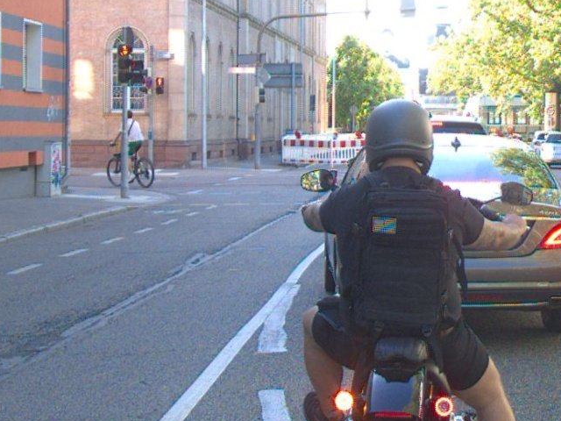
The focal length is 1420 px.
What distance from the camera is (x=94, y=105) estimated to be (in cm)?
4931

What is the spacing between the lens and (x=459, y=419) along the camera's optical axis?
183 inches

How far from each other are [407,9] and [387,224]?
4728 cm

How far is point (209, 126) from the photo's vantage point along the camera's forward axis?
53908mm

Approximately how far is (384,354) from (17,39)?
24427 mm

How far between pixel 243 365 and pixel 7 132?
19.3 meters

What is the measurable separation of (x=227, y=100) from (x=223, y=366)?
4907 centimetres

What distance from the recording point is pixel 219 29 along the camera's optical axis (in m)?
55.9

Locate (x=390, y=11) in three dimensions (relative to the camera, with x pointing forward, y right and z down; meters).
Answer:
(51.42, 3.98, -6.91)

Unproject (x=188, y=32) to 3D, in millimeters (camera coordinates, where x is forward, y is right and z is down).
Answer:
(49264, -3129, -5847)

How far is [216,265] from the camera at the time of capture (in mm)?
16219

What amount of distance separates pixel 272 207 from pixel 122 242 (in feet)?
25.8

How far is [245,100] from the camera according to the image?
2409 inches

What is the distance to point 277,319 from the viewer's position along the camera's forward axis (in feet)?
37.6

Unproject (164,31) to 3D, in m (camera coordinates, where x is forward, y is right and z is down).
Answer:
(48.92, -3.91, -5.83)

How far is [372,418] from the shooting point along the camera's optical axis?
4.67 metres

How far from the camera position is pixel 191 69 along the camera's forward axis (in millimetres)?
51141
